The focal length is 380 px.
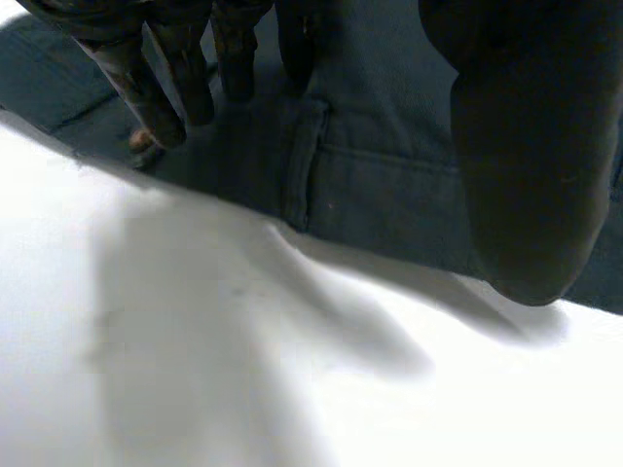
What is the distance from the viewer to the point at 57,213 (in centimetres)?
17.0
